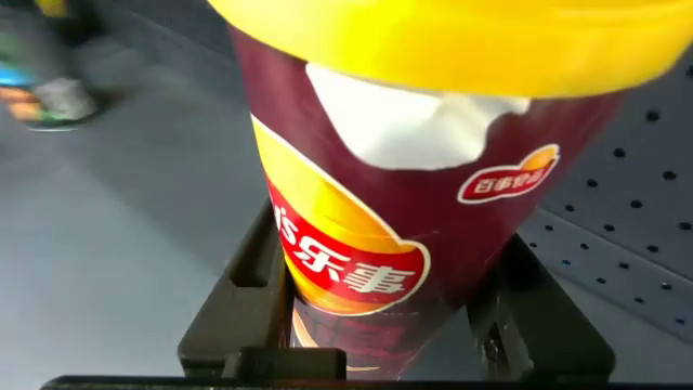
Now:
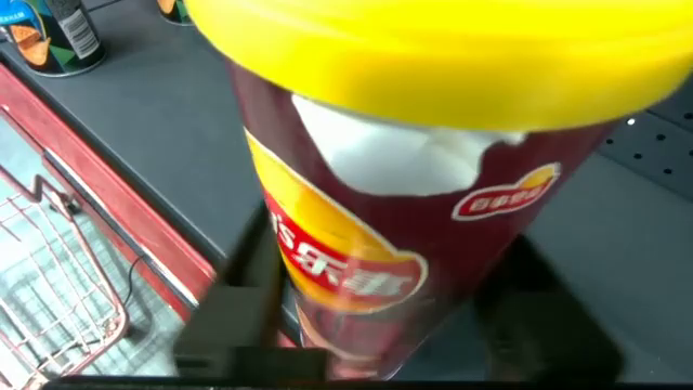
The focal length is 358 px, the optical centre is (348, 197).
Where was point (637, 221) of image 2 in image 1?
hidden
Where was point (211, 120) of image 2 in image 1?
[53, 262]
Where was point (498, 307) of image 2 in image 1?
on the gripper
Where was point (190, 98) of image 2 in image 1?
[33, 232]
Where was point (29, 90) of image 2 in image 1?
out of view
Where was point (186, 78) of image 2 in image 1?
[37, 205]
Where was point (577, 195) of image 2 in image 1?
hidden
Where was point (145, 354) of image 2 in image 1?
out of view
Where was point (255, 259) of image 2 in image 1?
on the gripper
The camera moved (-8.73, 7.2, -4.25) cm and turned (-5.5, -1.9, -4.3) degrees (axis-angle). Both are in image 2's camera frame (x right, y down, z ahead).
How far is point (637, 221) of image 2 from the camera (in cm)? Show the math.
Match in image 1: hidden, so can't triangulate
Depth: about 28.7 cm
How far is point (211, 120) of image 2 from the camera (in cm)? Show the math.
Match in image 1: (53, 262)
Lens distortion: small
Corrected for the turn = (53, 262) rotated by (5.5, 1.9, 4.3) degrees = (72, 205)
Shift in x = 72 - 211 = -139 px
Pixels from centre = 72 - 348 = -276 px
Depth = (focal length * move right - pixels from centre * move ahead) / shift = (358 * (-8.73) - (-276) * (-4.25)) / (-139) = (-3125.34 - 1173) / (-139) = -4298.34 / (-139) = 30.9 cm
